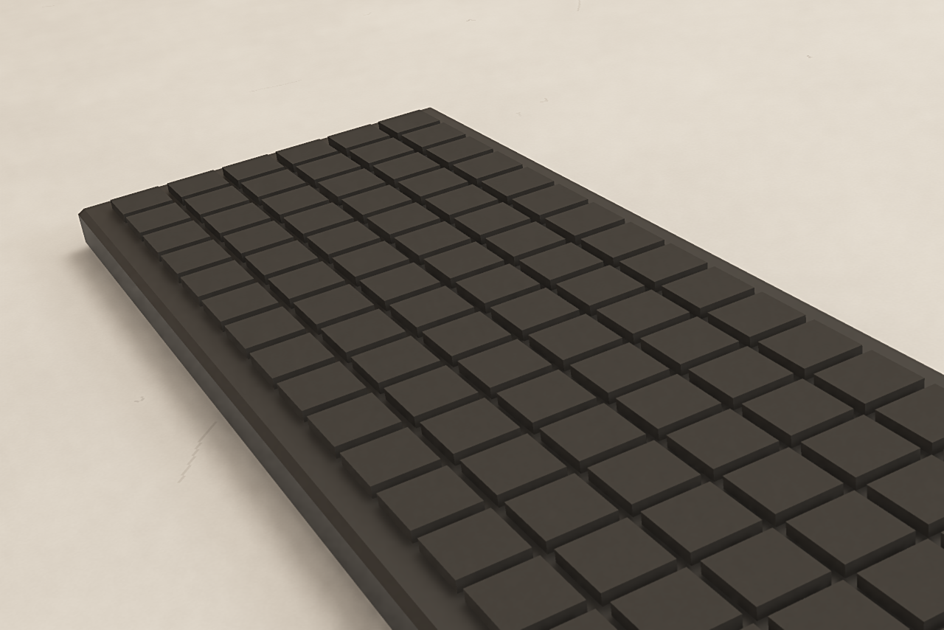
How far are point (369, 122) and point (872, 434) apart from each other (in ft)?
0.999

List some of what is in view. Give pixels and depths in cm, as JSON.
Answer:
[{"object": "keyboard", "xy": [538, 394], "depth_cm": 31.3}]

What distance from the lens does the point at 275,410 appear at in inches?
12.91

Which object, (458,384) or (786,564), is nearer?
(786,564)

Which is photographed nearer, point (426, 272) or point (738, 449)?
point (738, 449)

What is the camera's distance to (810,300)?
0.371 m

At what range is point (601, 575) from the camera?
254 millimetres

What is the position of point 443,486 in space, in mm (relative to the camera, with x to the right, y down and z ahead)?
(-6, 34, 286)

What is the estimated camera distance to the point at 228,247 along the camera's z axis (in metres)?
0.416

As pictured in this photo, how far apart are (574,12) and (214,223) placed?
272 mm

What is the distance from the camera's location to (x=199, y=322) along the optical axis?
1.229 ft

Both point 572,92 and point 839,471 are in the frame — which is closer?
point 839,471

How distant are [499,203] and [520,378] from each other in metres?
0.102

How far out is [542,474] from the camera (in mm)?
285

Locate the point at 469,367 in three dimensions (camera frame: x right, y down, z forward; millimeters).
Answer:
(-1, 12, 328)

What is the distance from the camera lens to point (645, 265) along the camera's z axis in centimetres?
36.4

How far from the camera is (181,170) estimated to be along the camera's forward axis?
1.719 ft

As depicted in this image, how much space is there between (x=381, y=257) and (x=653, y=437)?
11.9cm
